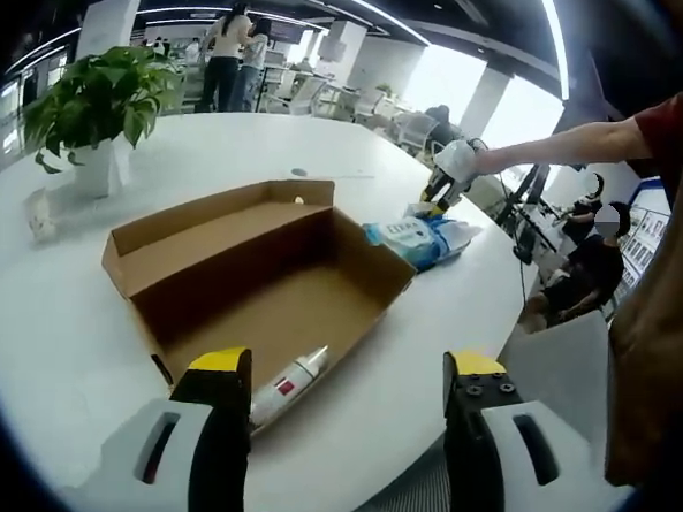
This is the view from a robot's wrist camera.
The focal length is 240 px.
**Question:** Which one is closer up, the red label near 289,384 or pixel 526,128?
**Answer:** red label near 289,384

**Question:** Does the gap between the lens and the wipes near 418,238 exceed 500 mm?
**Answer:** no

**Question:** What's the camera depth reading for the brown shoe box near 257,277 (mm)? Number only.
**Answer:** 304

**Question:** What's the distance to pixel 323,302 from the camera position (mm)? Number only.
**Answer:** 332

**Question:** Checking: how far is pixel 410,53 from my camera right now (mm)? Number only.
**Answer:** 4221

